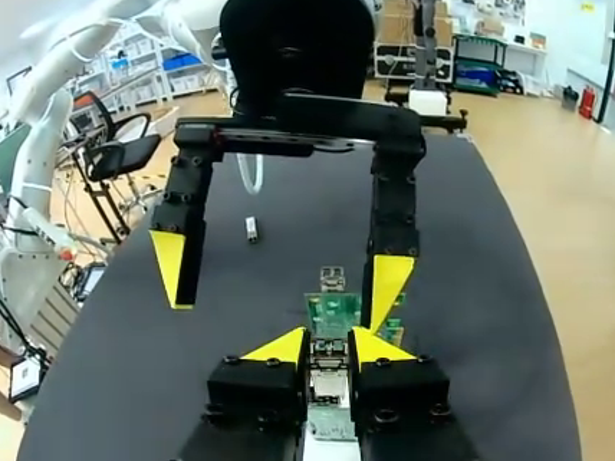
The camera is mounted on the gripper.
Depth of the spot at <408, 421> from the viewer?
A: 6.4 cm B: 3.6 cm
A: 6.4 cm
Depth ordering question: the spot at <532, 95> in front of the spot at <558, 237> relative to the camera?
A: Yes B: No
B: No
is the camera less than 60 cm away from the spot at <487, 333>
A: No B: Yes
B: Yes
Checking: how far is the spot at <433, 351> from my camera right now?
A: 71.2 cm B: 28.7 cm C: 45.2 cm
B: 28.7 cm
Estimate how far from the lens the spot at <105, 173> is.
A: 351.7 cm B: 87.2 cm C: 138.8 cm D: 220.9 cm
C: 138.8 cm
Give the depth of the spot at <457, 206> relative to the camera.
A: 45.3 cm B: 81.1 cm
A: 45.3 cm
